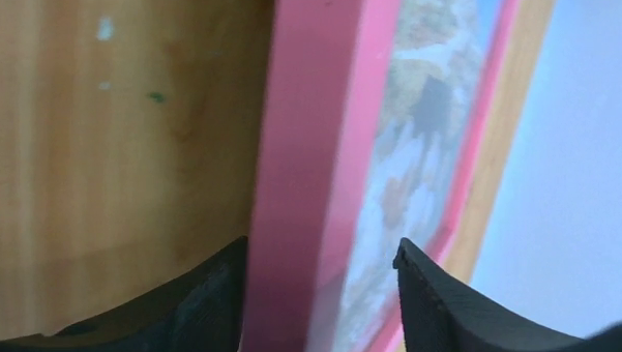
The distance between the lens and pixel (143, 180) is 15 cm.
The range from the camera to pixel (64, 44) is 12 cm.
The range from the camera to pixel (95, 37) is 13 cm.
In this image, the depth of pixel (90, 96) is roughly 13 cm.
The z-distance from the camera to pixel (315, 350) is 12 cm.
